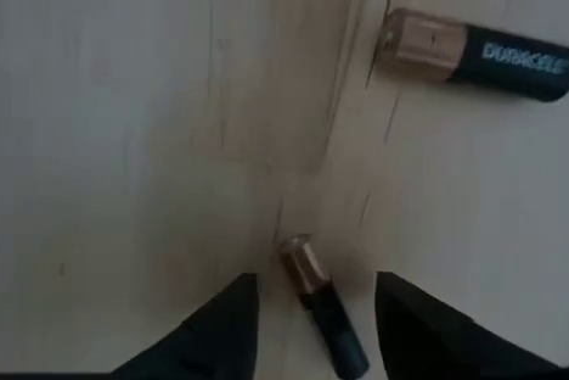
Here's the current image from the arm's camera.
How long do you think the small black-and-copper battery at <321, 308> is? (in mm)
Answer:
45 millimetres
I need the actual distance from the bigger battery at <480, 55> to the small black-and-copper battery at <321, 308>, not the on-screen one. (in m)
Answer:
0.074 metres
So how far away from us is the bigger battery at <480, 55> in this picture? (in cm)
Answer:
9.2 centimetres
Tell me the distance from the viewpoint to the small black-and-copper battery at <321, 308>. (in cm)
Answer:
10.9 centimetres
